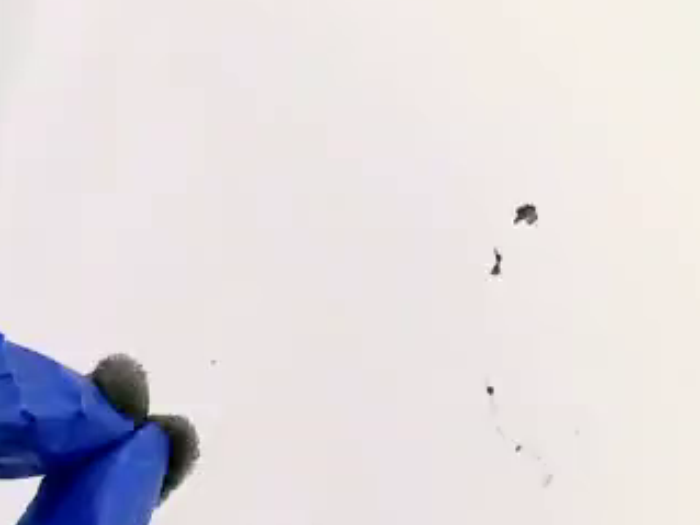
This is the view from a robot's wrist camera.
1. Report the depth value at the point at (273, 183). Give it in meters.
I'd estimate 0.208 meters.
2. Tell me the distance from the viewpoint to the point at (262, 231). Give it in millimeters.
204 millimeters.
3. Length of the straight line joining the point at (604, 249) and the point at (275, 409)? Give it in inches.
Just about 2.5 inches.
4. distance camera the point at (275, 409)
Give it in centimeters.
17.8 centimeters from the camera.
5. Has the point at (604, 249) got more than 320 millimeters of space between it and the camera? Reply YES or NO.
NO
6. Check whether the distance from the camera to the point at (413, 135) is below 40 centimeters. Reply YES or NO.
YES
